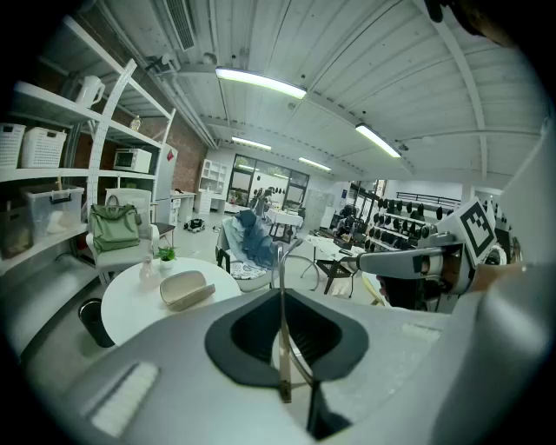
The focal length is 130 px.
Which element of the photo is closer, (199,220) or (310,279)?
(310,279)

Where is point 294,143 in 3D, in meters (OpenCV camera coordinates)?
(0.427, -2.301, 3.420)

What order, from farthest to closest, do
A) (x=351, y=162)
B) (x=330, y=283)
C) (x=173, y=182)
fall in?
(x=351, y=162) > (x=173, y=182) > (x=330, y=283)

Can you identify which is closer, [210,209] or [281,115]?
[281,115]

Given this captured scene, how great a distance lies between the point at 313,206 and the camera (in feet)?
16.201

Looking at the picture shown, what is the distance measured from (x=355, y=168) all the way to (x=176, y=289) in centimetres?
511.3

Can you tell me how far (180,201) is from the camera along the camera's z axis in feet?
7.510

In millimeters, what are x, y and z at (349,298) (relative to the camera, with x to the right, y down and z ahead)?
(955, 1015, 1519)

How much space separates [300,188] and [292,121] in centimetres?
255.6

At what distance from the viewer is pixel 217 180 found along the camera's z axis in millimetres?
4453

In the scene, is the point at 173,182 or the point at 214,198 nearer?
the point at 173,182

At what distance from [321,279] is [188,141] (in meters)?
4.526

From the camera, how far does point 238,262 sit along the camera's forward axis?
1015mm

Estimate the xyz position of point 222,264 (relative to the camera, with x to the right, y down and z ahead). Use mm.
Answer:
(-395, 287, 858)

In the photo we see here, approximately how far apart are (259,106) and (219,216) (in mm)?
3371

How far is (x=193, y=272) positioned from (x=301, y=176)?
16.117 feet

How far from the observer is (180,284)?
1.125 ft

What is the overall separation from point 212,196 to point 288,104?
3.589 meters

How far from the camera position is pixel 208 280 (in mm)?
467

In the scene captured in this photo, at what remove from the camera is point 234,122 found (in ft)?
9.722

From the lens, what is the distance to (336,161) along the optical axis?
12.486 feet

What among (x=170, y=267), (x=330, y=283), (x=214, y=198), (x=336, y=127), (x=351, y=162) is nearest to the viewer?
(x=170, y=267)

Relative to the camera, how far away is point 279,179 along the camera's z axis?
471.4cm
